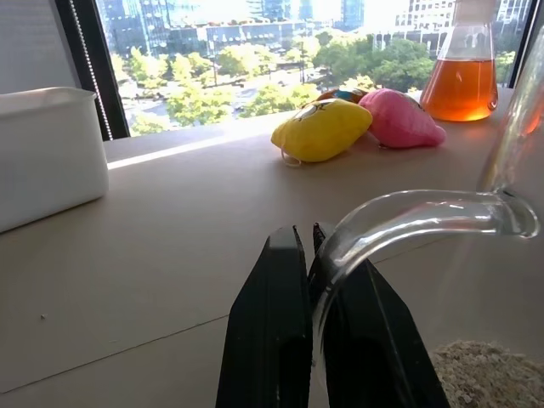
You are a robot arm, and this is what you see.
<question>Point (495,384) vs point (291,239): is the first one nearer the camera?</question>
<answer>nope</answer>
<question>Point (467,271) vs point (440,54): is the first one nearer the camera?</question>
<answer>yep</answer>
<question>Point (396,309) vs point (344,132): is the first one nearer the camera?</question>
<answer>yep</answer>
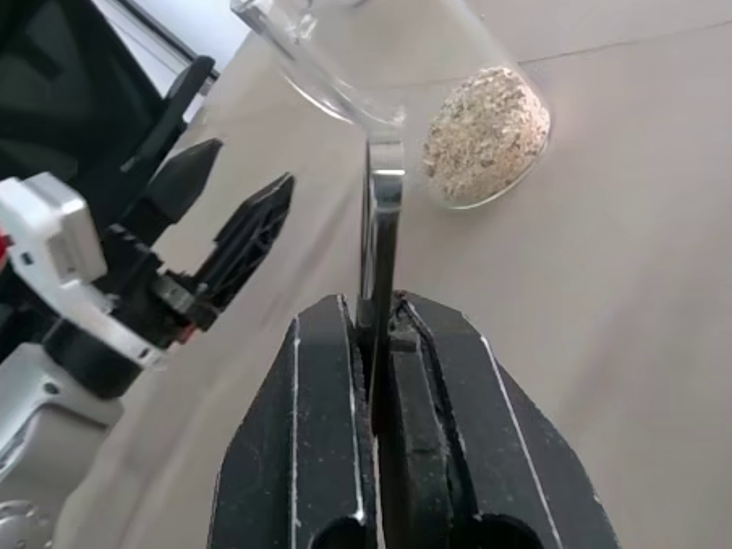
<question>Point (97,25) vs point (418,314): is the first one nearer the camera?</question>
<answer>nope</answer>
<question>Point (107,51) vs point (493,154): is the first one nearer the camera?</question>
<answer>nope</answer>
<question>Point (567,376) vs point (211,293): is the first one nearer the camera?</question>
<answer>yep</answer>
